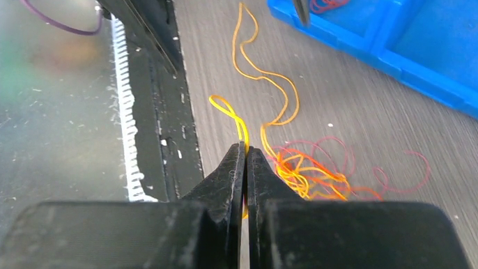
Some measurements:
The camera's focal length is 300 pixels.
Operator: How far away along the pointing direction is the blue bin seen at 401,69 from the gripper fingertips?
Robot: 0.177 m
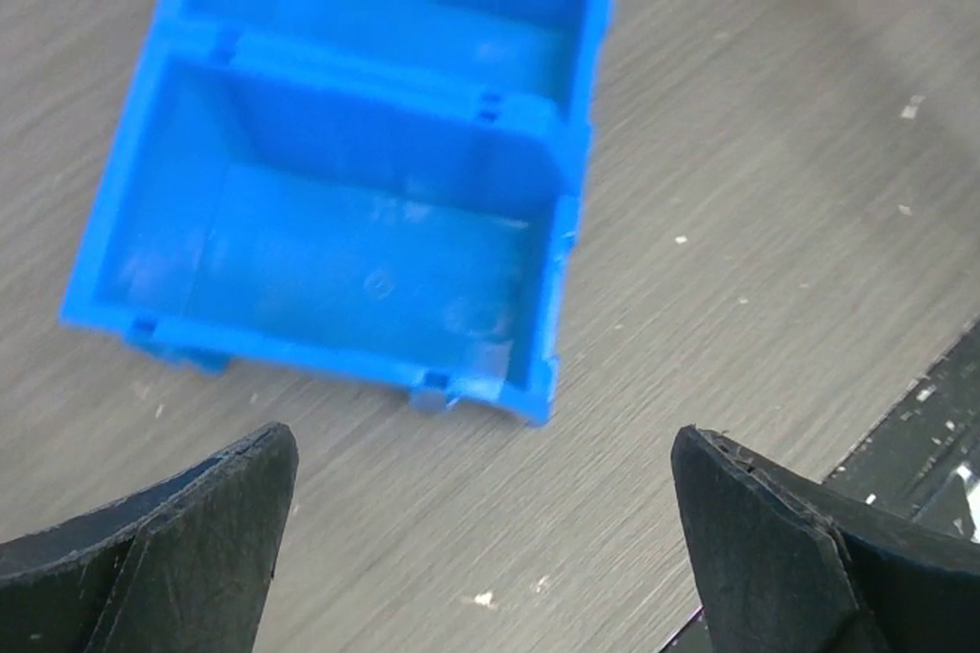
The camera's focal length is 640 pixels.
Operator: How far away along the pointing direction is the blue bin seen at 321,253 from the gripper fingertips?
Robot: 0.240 m
